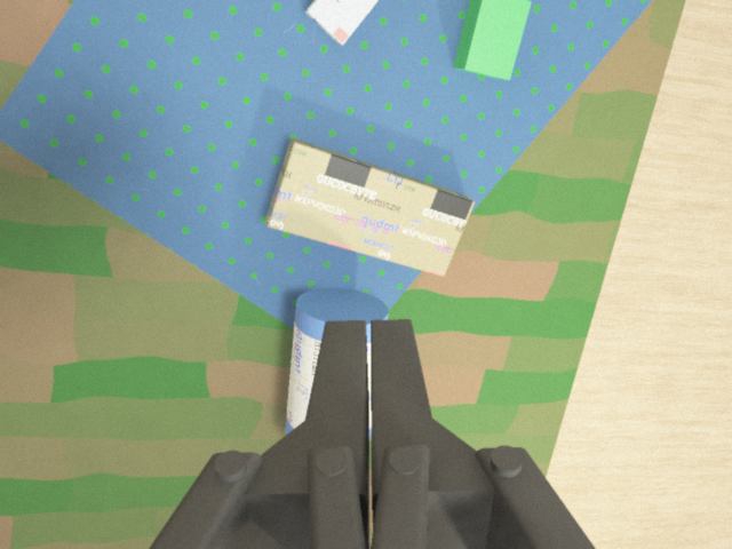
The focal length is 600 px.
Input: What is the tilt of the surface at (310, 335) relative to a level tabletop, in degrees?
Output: 50
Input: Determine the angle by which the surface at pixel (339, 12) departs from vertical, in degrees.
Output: 90
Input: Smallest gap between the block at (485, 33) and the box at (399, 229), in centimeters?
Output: 8.0
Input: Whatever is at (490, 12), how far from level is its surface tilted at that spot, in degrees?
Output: 0
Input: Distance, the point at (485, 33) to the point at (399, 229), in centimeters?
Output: 14.0
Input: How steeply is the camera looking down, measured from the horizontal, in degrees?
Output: 65
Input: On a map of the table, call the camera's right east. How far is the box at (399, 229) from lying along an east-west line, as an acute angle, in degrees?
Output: 20
